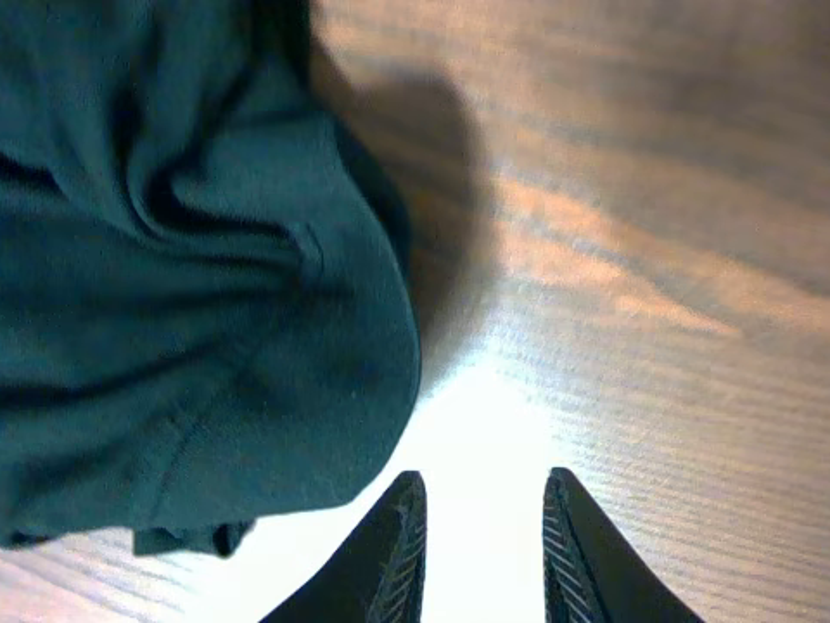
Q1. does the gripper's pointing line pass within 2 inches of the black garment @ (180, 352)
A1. No

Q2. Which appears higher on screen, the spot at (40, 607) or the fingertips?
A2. The fingertips are higher in the image.

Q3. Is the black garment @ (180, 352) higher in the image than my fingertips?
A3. Yes.

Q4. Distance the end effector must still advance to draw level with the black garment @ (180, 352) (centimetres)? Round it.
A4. The black garment @ (180, 352): 8 centimetres.

